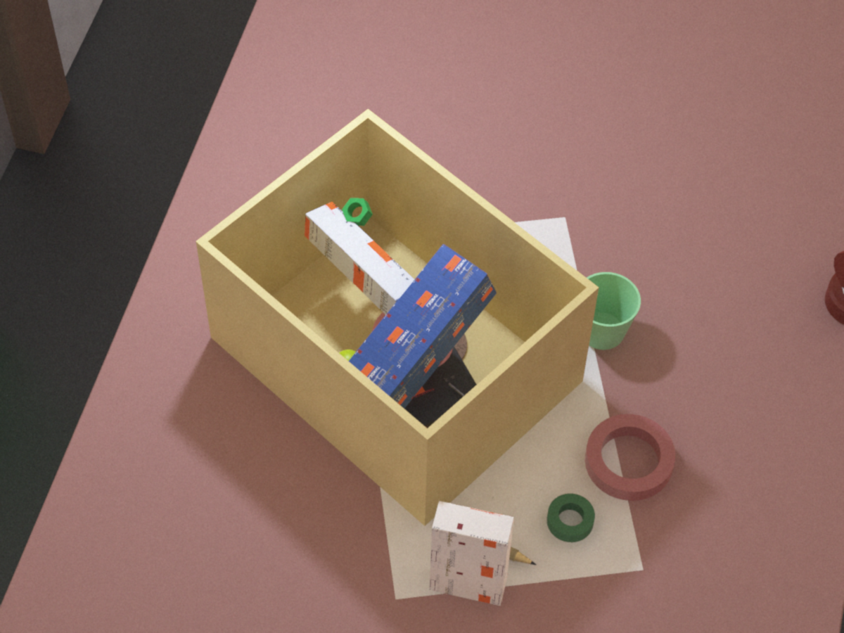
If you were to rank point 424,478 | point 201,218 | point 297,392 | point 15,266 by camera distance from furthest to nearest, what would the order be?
1. point 15,266
2. point 201,218
3. point 297,392
4. point 424,478

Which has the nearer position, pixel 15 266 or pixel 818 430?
pixel 818 430

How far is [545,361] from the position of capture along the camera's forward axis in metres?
2.22

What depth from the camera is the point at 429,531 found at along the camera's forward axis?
7.415ft

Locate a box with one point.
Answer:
[356,256]

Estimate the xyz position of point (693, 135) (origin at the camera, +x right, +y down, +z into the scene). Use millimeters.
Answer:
(395, -263, 2618)

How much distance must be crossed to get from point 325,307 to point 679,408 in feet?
1.62

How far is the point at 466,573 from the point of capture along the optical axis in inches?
84.72

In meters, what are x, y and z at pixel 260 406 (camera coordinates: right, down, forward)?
(-0.211, 0.117, 2.357)

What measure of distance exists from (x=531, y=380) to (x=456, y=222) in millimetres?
250

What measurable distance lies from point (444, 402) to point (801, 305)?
0.52m

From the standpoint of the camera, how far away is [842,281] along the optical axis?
7.854 ft

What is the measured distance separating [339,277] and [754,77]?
28.01 inches

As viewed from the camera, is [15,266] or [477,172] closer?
[477,172]

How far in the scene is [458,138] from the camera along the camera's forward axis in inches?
102.68

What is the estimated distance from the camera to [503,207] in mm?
2541

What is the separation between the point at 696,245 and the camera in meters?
2.51

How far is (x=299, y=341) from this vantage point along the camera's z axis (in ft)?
7.16
